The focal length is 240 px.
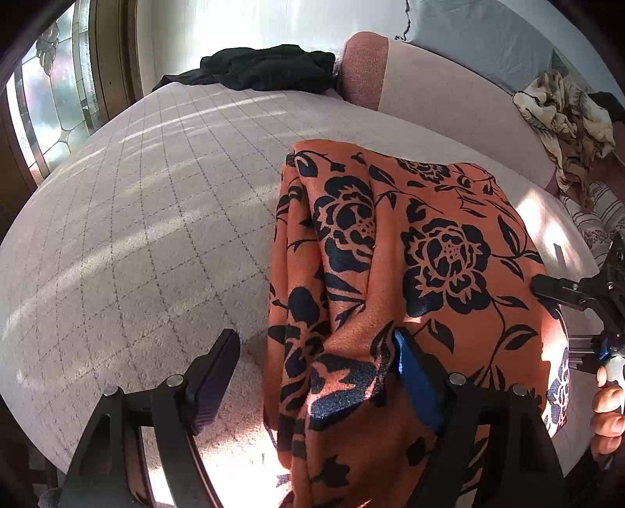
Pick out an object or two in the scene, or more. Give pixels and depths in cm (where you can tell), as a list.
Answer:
- crumpled beige cloth [566,117]
- pink cushion [367,67]: 40.6 cm
- black garment [266,68]: 35.3 cm
- leaded glass window [47,98]

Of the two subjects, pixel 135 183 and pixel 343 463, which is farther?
pixel 135 183

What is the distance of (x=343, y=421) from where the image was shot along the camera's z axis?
7.4cm

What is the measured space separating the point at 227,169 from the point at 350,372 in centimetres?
22.3

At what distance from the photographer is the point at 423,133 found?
1.341ft

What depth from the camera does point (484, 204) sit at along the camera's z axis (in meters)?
0.17

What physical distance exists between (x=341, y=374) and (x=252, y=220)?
0.14 meters

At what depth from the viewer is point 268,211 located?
7.60 inches

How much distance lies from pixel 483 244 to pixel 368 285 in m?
0.10

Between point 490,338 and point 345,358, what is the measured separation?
87 mm

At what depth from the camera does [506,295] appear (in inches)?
4.65

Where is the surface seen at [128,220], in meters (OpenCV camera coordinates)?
(-0.165, -0.043, 0.167)

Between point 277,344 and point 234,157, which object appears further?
point 234,157

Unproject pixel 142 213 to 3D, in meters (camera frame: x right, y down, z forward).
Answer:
(-0.153, -0.051, 0.175)

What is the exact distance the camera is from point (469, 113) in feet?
1.36

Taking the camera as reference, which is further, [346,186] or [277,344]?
[346,186]

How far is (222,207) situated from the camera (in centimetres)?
18.9

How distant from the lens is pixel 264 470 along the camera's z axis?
0.09 metres
